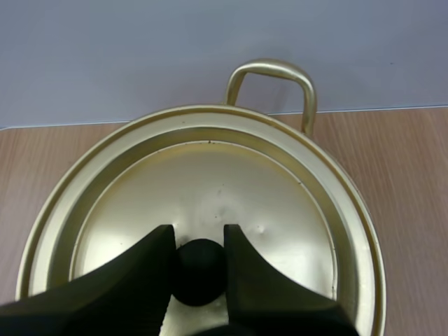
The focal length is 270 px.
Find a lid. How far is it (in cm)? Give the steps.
Location: (199, 168)
Endpoints: (69, 170), (363, 202)
Span in pixels = √((363 − 69)² + (202 − 170)²) = 296 px
Actual span ≈ 15.2 cm
Distance from the camera = focal length × actual span / span in pixels = 270 × 15.2 / 296 = 13.9 cm
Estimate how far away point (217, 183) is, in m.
0.147
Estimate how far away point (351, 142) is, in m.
0.220
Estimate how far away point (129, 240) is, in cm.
14.3
